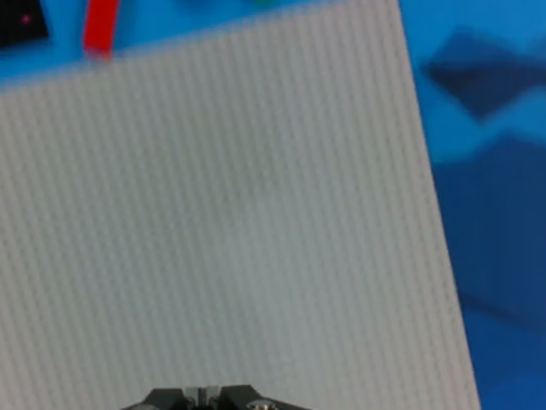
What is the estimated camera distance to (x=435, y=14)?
0.42 m

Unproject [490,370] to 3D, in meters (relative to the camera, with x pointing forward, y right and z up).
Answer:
(0.445, 0.139, -0.107)

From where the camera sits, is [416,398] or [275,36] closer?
[275,36]

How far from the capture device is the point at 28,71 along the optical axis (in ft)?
1.27

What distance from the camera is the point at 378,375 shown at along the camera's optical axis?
43.4 cm

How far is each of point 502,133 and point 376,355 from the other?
0.16 meters

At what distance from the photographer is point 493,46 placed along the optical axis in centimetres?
42.4

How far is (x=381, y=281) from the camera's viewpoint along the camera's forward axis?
16.83 inches

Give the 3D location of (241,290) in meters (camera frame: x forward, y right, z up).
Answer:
(0.416, -0.019, -0.054)

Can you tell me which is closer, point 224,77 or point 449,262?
point 224,77

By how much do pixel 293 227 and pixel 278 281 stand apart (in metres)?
0.04

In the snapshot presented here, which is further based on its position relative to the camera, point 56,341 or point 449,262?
point 449,262

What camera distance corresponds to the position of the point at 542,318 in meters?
0.45

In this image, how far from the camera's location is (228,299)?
0.42 metres

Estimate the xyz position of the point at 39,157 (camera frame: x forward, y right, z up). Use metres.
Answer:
(0.392, -0.140, 0.029)

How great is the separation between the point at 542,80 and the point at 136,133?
25.0cm

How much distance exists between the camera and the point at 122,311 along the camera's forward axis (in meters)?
0.41

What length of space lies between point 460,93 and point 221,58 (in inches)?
5.83

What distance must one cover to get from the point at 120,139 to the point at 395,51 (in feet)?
0.57

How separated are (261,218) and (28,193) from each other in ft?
0.47

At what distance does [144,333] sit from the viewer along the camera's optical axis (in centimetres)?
41.1
